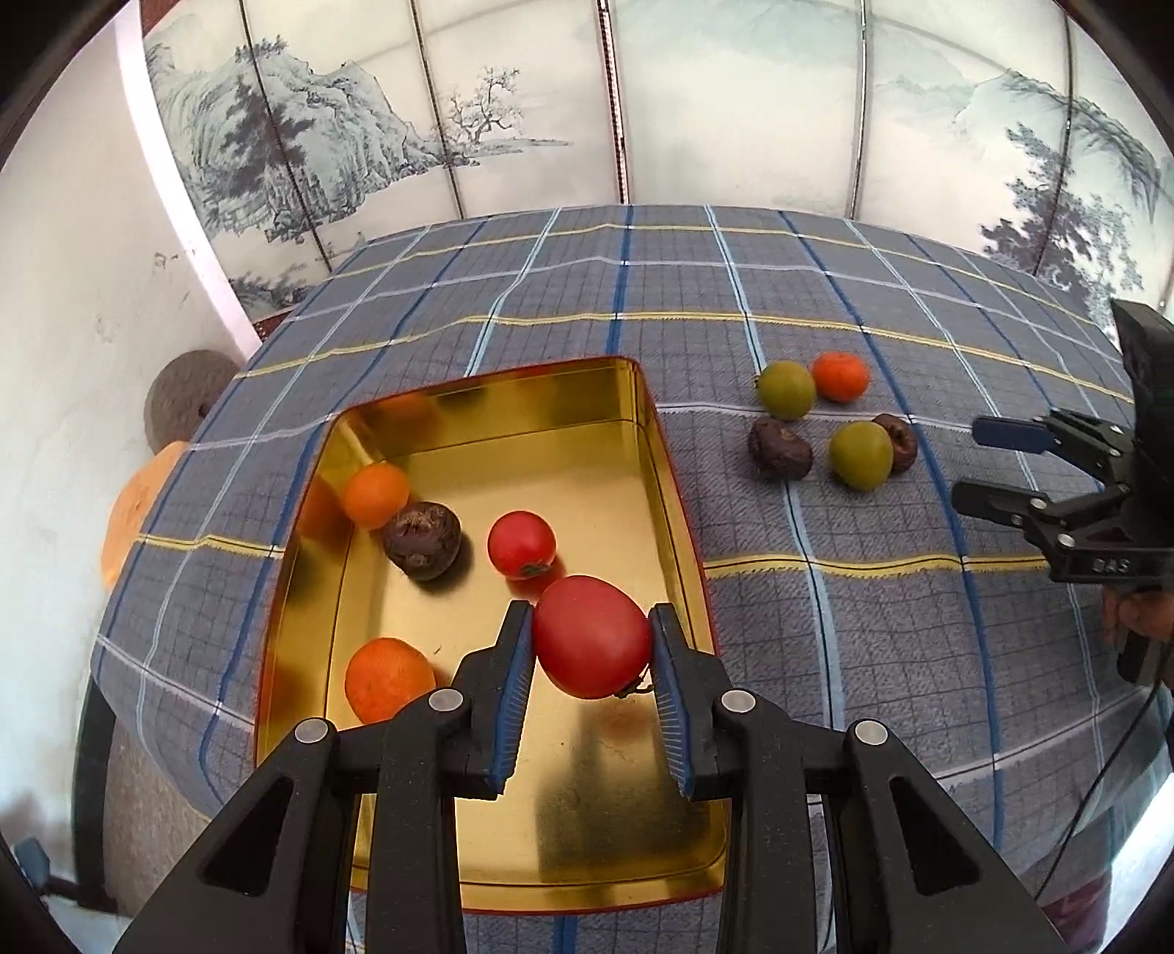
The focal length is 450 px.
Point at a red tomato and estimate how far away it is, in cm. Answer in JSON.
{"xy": [593, 637], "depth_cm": 10.4}
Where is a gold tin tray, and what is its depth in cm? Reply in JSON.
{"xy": [588, 826], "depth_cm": 14.1}
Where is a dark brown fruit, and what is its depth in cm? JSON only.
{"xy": [422, 538], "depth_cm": 20.1}
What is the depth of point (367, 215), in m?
0.991
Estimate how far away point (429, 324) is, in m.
0.370
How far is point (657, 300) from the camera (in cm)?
35.0
